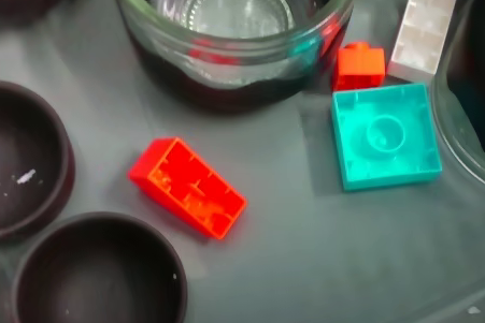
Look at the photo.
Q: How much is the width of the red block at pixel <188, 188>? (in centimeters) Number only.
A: 1.9
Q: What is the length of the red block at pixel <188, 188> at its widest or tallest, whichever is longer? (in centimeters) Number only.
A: 3.5
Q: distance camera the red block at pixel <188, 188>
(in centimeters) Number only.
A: 20.5
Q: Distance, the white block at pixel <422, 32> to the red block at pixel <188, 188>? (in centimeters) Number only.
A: 9.5
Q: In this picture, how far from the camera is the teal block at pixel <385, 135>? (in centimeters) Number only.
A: 21.7
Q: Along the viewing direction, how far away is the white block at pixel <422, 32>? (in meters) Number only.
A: 0.222
